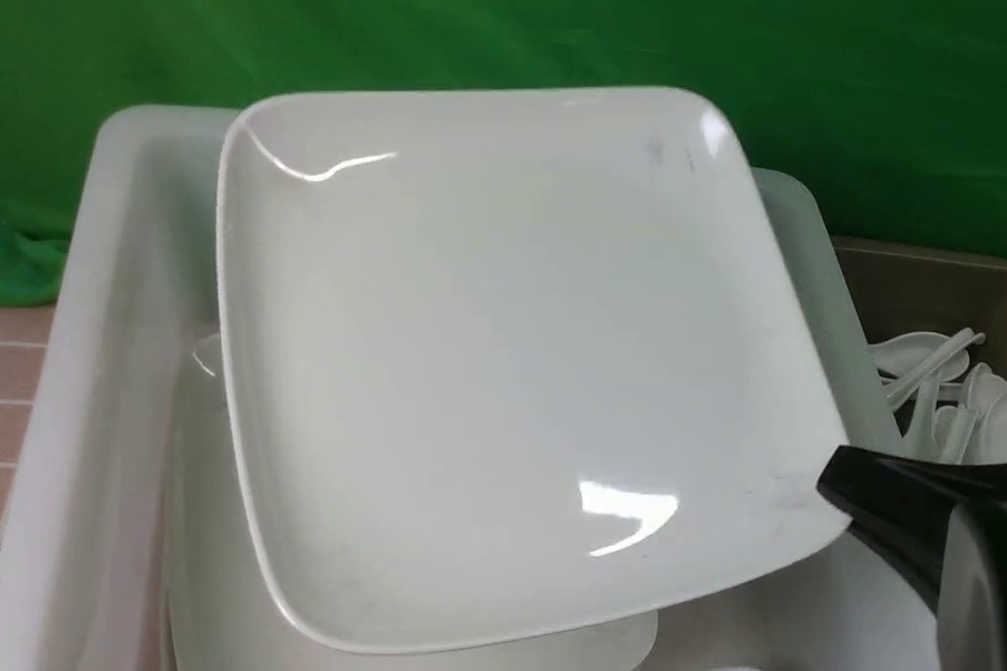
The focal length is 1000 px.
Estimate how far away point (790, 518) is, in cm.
40.3
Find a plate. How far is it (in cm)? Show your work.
Pixel: (538, 425)
Opposite edges: (228, 391), (802, 317)
Size in pixels = √((802 - 228)² + (391 - 317)²) = 579 px
True size ≈ 23.3 cm
Distance = focal length · true size / size in pixels = 1000 · 23.3 / 579 = 40.2 cm
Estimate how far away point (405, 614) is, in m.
0.347
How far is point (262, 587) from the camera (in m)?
0.506
